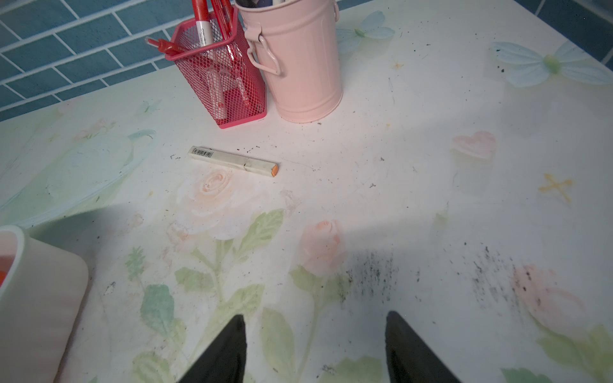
Cutting the print down the middle and keeping only the right piece, would you still have most of the barcode?
(A) no (B) yes
-> (A) no
If you read the photo like a line of Hebrew text, does the barcode come after or before the middle?
(A) before (B) after
-> (B) after
